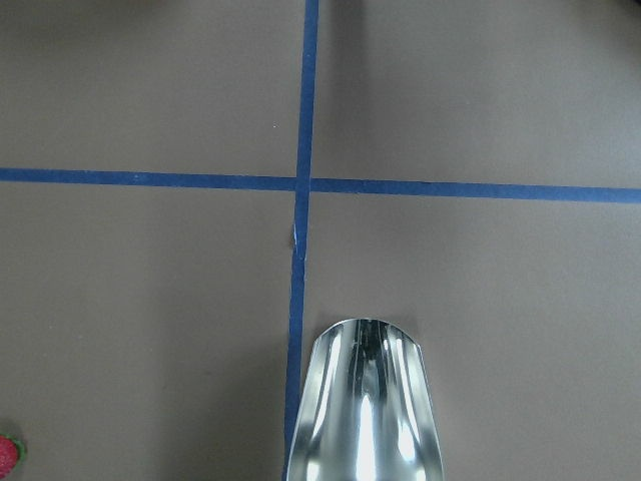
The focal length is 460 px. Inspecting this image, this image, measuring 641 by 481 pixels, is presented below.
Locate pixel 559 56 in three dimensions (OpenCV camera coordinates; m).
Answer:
(0.169, -0.130, 0.328)

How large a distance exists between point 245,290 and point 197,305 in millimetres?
37

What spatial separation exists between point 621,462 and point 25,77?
511mm

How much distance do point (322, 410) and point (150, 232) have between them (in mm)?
175

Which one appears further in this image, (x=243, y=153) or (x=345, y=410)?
(x=243, y=153)

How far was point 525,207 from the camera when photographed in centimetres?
32.5

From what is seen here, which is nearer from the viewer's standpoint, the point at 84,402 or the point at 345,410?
the point at 345,410

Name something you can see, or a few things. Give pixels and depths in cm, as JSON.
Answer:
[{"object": "strawberry", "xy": [8, 456], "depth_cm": 32.1}]

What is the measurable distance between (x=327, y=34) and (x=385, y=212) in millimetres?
137

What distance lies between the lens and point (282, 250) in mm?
333

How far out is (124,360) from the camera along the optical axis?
0.336 meters

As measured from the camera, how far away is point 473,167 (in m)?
0.328

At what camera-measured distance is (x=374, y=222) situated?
33.0cm

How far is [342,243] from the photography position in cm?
33.1

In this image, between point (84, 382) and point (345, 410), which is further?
point (84, 382)

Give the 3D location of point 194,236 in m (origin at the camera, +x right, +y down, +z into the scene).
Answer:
(-0.092, -0.001, 0.337)

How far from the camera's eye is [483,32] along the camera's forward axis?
0.332m

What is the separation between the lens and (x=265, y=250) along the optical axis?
334 mm
